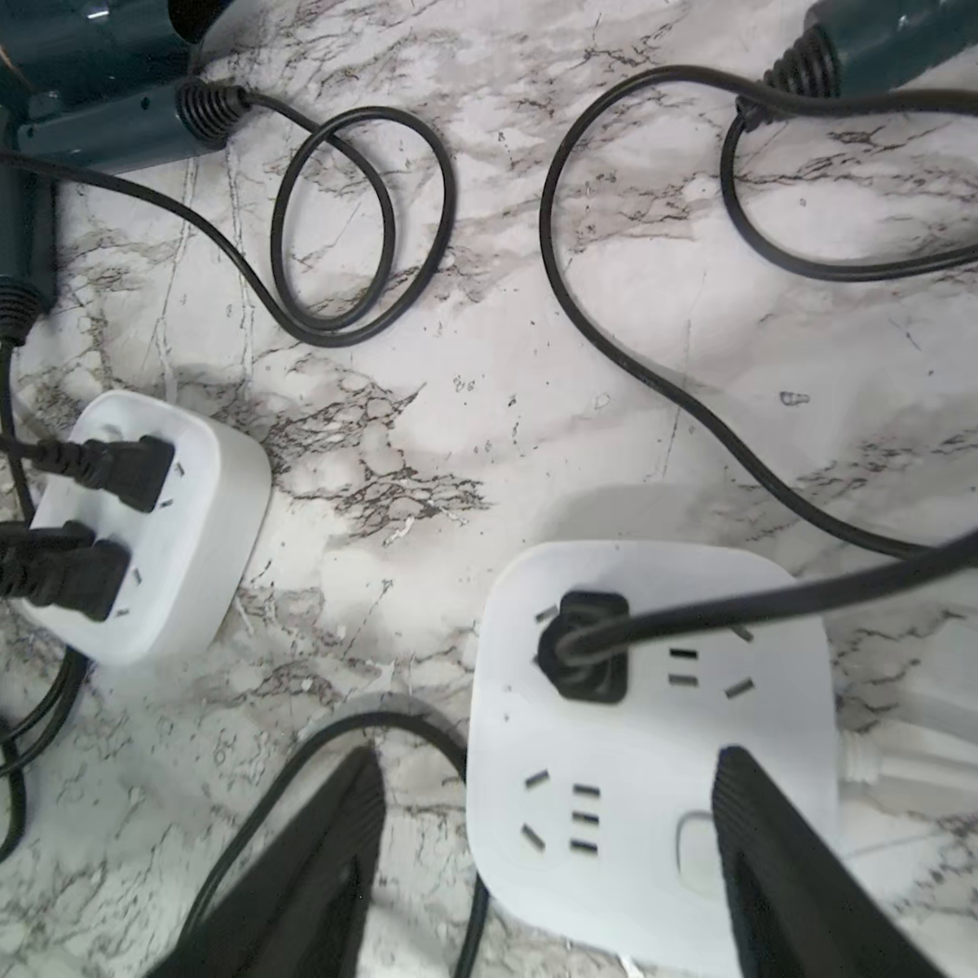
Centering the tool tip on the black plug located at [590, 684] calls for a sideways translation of one centimetre right.
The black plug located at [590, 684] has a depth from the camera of fifteen centimetres.
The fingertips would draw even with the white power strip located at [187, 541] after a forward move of twelve centimetres.
